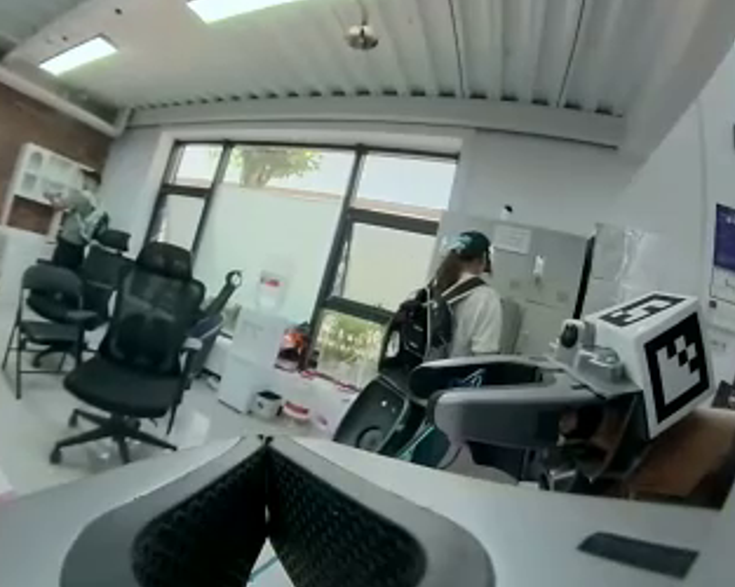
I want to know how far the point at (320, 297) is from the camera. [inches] 128.1 inches
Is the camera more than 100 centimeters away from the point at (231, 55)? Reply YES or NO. YES
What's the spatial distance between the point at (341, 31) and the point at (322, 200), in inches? 61.9 inches
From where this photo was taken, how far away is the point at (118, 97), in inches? 131.3 inches
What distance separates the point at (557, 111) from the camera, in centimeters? 252.9 centimeters
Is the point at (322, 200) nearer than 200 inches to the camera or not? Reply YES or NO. YES
